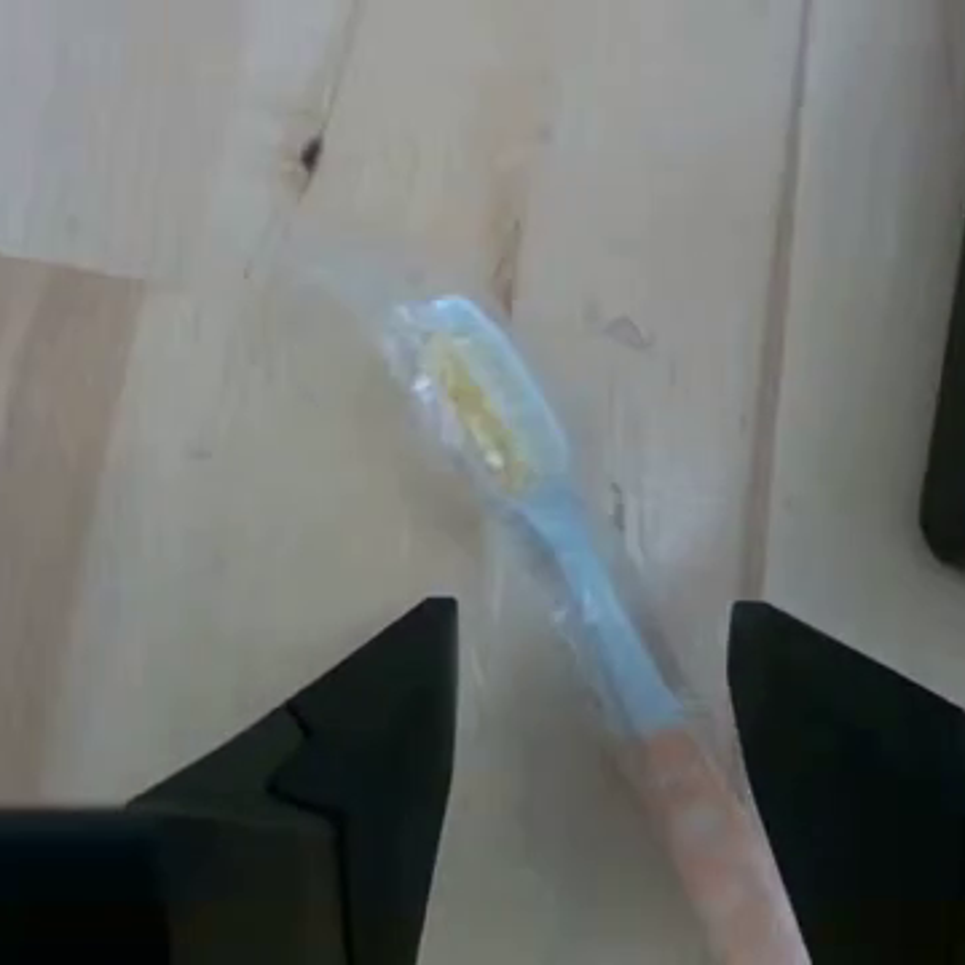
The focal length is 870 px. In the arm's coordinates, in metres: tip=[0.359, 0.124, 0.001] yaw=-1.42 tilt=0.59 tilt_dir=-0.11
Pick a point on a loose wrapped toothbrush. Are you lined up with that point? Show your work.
Loose wrapped toothbrush: at (553, 580)
Going straight down, the gripper lands at: (568, 639)
Gap right in the picture ≈ -0.002 m
Gap up in the picture ≈ 0.008 m
Picture right, in the arm's axes = (cos(yaw), sin(yaw)) = (cos(-1.42), sin(-1.42)) = (0.150, -0.989)
Picture up, in the arm's axes = (-sin(yaw), cos(yaw)) = (0.989, 0.150)
Move = gap right × picture right + gap up × picture up = -0.002 × (0.150, -0.989) + 0.008 × (0.989, 0.150) = (0.008, 0.003) m
Target = tip + move = (0.359, 0.124) + (0.008, 0.003) = (0.367, 0.127) m
Length of the move = √(0.008² + 0.003²) = 0.009 m
Lined up (within 0.02 m)? 0.009 < 0.02, so yes
